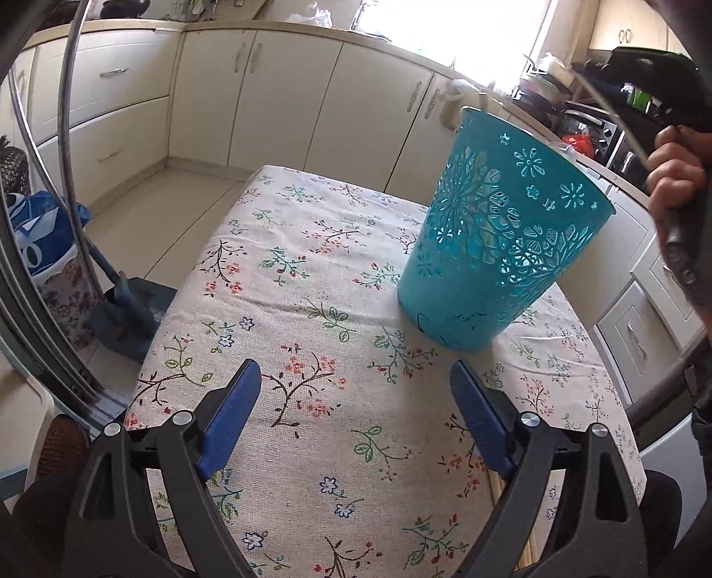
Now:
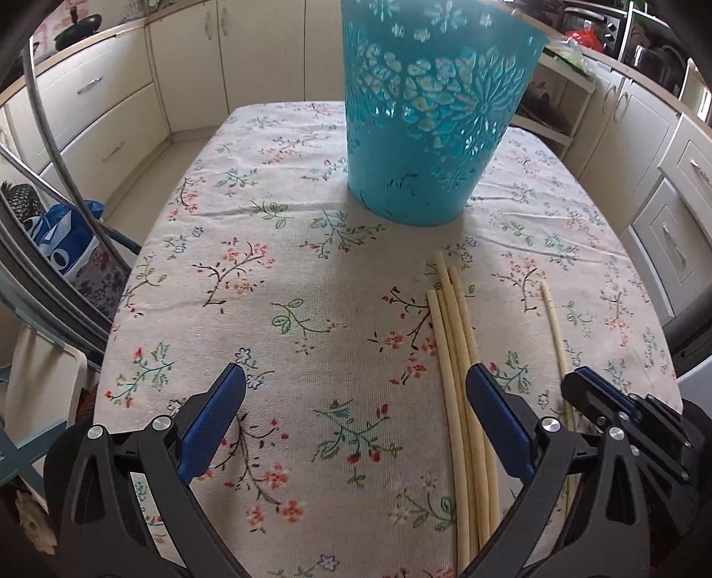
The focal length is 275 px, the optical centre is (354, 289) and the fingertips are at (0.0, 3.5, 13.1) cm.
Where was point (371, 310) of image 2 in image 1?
[437, 436]
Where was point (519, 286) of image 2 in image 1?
[534, 406]
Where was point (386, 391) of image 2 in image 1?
[454, 504]
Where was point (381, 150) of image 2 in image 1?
[462, 287]
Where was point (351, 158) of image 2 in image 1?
[419, 278]
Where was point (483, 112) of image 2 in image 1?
[555, 272]
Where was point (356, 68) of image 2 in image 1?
[469, 203]
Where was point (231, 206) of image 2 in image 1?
[285, 300]
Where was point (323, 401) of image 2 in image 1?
[409, 520]
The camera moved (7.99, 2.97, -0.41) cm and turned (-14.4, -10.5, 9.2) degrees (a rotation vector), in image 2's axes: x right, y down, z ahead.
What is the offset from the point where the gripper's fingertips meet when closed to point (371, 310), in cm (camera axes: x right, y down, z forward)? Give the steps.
In image 1: (437, 436)
Lens distortion: too large to triangulate
Depth by eye ≈ 15.3 cm
Right of the camera = (x - centre x) * depth / focal length = (371 - 354) * 15.3 / 275 = 0.9 cm
Down from the camera = (y - centre y) * depth / focal length = (310 - 289) * 15.3 / 275 = 1.2 cm
Offset = (right, down, depth) - fingertips = (0.9, 1.2, 15.3) - (0.0, 3.5, 13.1) = (0.9, -2.3, 2.2) cm
Between the fingers? no
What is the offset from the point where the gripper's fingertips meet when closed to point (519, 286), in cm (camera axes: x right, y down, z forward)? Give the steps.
In image 1: (534, 406)
Lens distortion: too large to triangulate
Depth by eye ≈ 17.1 cm
Right of the camera ≈ 11.9 cm
Down from the camera ≈ -0.2 cm
Offset = (right, down, depth) - fingertips = (11.9, -0.2, 17.1) - (0.0, 3.5, 13.1) = (11.9, -3.7, 4.0) cm
Between the fingers? no
